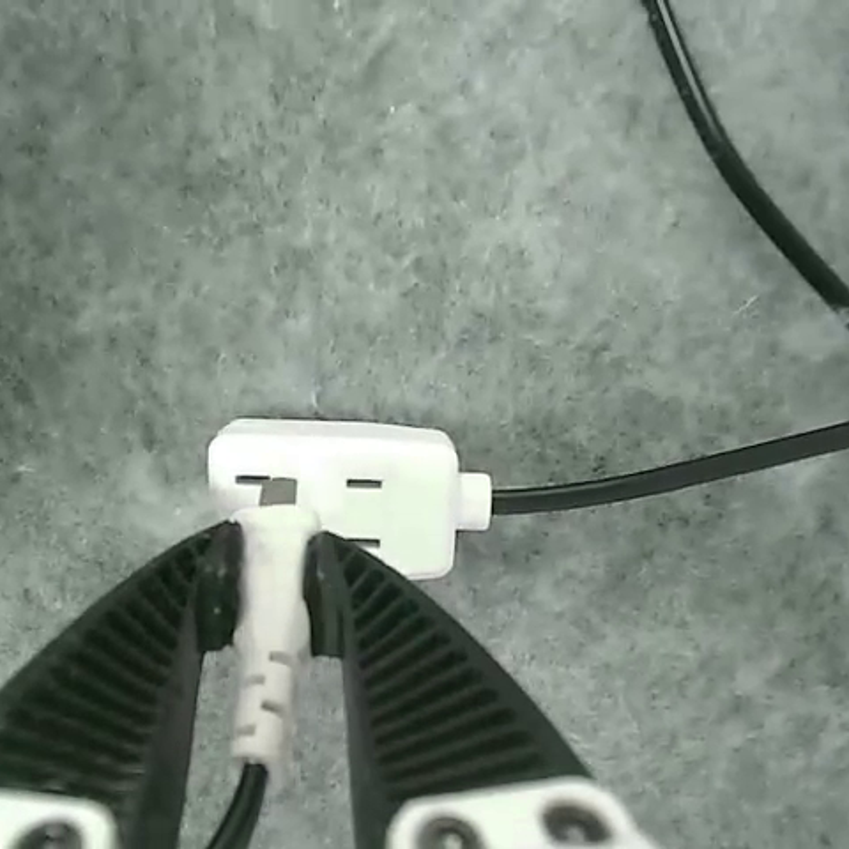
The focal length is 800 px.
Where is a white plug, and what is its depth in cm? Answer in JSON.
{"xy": [266, 619], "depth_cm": 12.7}
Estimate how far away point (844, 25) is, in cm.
16.7
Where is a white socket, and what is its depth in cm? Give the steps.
Pixel: (342, 487)
Opposite edges: (223, 429), (485, 527)
Size in pixels = sqrt((485 - 223)^2 + (527 - 429)^2) = 280 px
Real size: about 5.9 cm
Distance from the camera = focal length * real size / size in pixels = 800 * 5.9 / 280 = 16.9 cm
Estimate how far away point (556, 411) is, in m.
0.177
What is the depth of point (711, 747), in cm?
19.1
